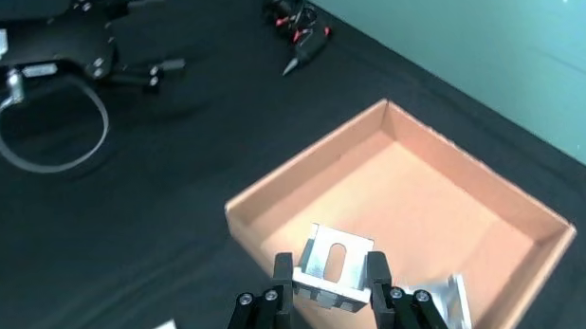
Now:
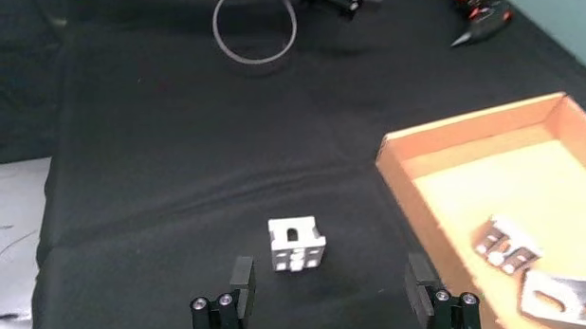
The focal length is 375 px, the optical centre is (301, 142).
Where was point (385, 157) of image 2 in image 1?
[234, 225]
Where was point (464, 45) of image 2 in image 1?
[295, 70]
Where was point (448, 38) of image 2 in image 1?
[279, 67]
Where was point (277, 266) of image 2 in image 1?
out of view
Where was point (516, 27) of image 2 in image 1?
[340, 36]
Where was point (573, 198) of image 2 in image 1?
[420, 195]
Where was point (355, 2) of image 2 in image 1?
[154, 76]
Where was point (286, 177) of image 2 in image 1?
[137, 284]
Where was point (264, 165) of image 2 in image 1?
[108, 280]
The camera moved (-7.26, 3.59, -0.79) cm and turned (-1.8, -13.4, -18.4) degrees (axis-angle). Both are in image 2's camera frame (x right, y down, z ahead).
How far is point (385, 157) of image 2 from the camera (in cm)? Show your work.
Same point in image 1: (234, 225)
Lens distortion: small
With the camera's turn undone = (234, 225) rotated by (1.8, 13.4, 18.4) degrees = (301, 200)
Shift in x = 301 - 385 = -84 px
Pixels from centre = 301 - 301 = 0 px
Depth = (focal length * move right - pixels from centre * move ahead) / shift = (375 * (-7.26) - 0 * (-0.79)) / (-84) = (-2722.5 - 0) / (-84) = -2722.5 / (-84) = 32.4 cm
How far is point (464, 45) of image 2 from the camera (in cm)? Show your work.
Same point in image 1: (295, 70)
Lens distortion: small
With the camera's turn undone = (295, 70) rotated by (1.8, 13.4, 18.4) degrees = (409, 72)
Shift in x = 409 - 464 = -55 px
Pixels from centre = 409 - 301 = 108 px
Depth = (focal length * move right - pixels from centre * move ahead) / shift = (375 * (-7.26) - 108 * (-0.79)) / (-55) = (-2722.5 - (-85.32)) / (-55) = -2637.18 / (-55) = 47.9 cm
